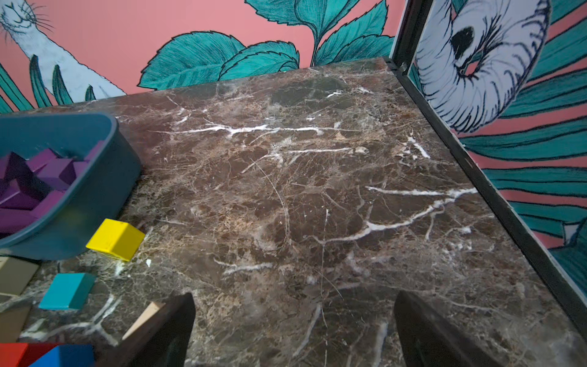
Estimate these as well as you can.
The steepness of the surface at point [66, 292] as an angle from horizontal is 2°.
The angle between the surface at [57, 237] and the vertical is 5°.
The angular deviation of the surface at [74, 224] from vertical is 4°.
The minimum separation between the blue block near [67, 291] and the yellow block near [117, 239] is 21 mm.
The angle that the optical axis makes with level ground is 54°.
